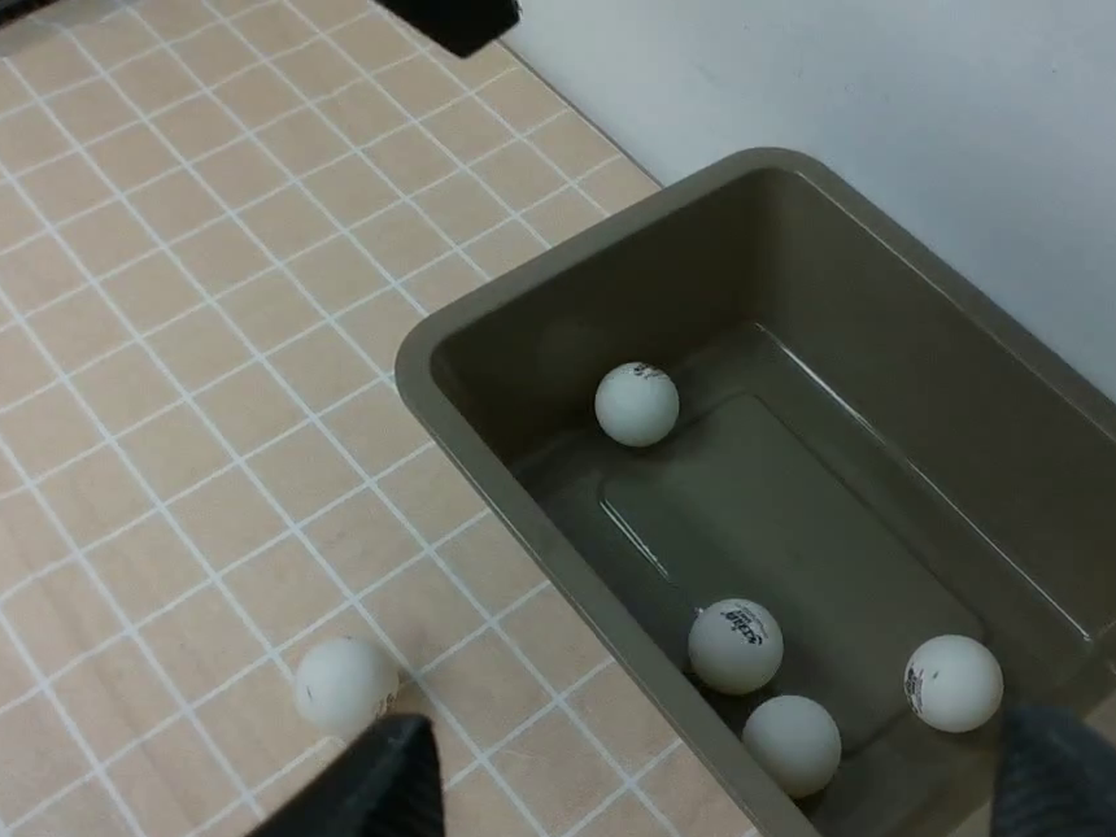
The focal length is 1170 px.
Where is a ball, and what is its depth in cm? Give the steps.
Pixel: (954, 676)
Edges: (905, 683), (1002, 683)
Apparent size = 1002 - 905 = 97 px
Actual size ≈ 3.9 cm
Depth = focal length × actual size / apparent size = 1170 × 3.9 / 97 = 47.0 cm
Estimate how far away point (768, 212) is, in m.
0.57
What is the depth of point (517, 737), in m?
0.49
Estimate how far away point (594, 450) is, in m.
0.57
